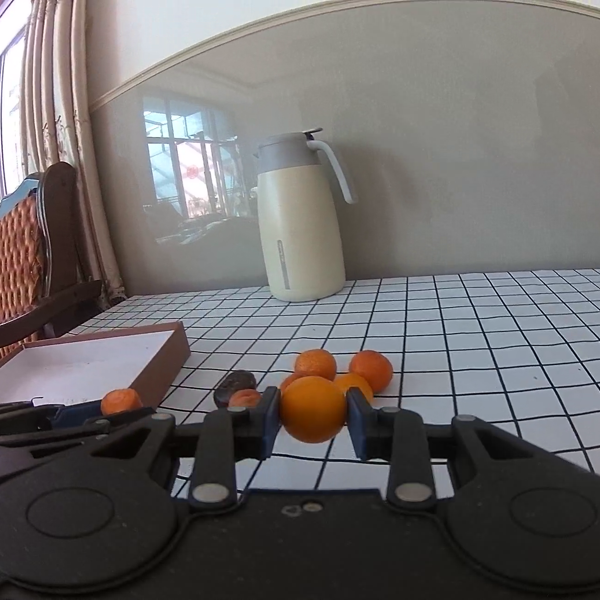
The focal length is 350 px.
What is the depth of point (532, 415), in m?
0.22
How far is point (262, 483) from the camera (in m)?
0.21
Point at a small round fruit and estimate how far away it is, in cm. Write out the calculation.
Position in the image: (312, 405)
Opposite edges: (313, 376), (313, 442)
Apparent size = 442 - 376 = 66 px
Real size ≈ 2.6 cm
Depth = focal length * real size / apparent size = 350 * 2.6 / 66 = 13.8 cm
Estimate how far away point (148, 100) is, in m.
0.63
